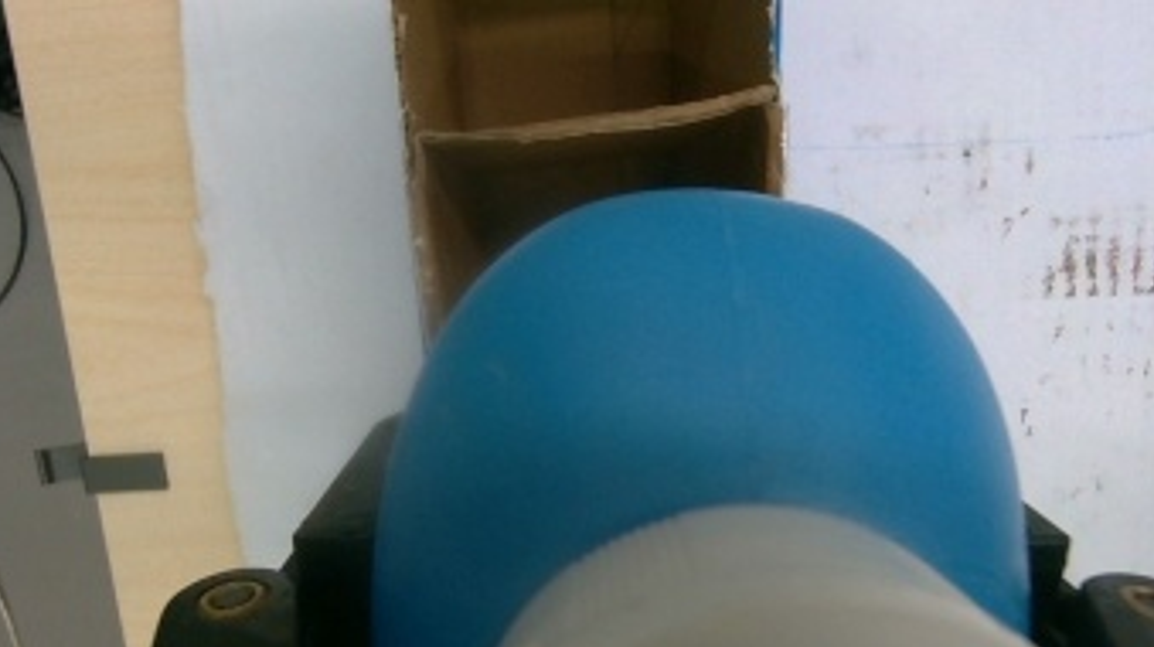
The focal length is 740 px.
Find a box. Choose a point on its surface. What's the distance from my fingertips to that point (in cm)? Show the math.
Where the fingertips would meet: at (634, 459), depth ~ 11.4 cm
Box: at (583, 100), depth ~ 34.6 cm
Forward = object depth - fingertip depth = 34.6 - 11.4 = 23.2 cm
Right of the fingertips ~ -0.4 cm
Down from the fingertips ~ -15.3 cm
Straight-line distance = sqrt(forward**2 + right**2 + down**2) = sqrt(23.2**2 + (-0.4)**2 + (-15.3)**2) = 27.8 cm
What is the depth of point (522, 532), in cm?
7.8
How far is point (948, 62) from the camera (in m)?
0.354
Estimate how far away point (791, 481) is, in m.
0.076
